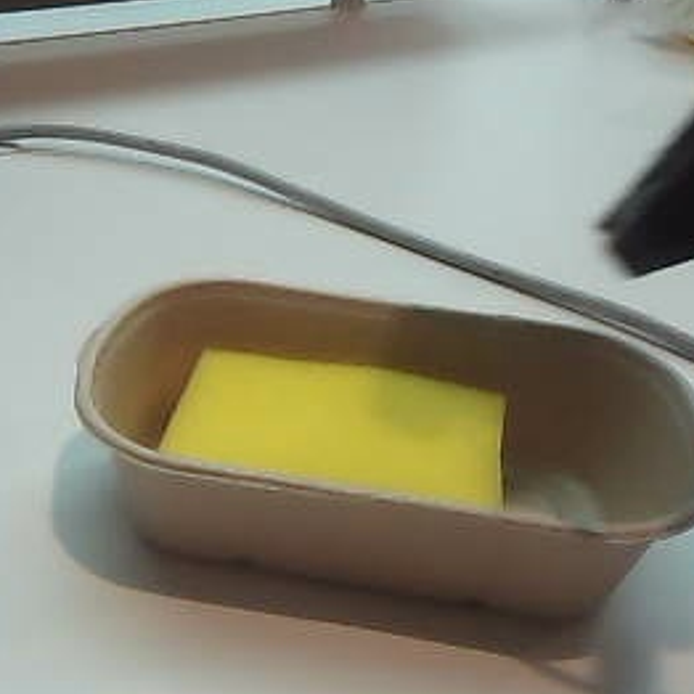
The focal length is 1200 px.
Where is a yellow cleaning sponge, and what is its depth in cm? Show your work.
Position in the image: (332, 422)
Edge pixels: (182, 397), (502, 448)
Span in the image = √((502 - 182)² + (448 - 397)²) = 324 px
True span ≈ 10.1 cm
Depth = focal length · true span / span in the image = 1200 · 10.1 / 324 = 37.4 cm
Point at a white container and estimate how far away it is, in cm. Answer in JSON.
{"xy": [613, 448], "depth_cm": 39.3}
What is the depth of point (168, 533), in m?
0.353
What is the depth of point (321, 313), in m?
0.407
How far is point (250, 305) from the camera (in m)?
0.411
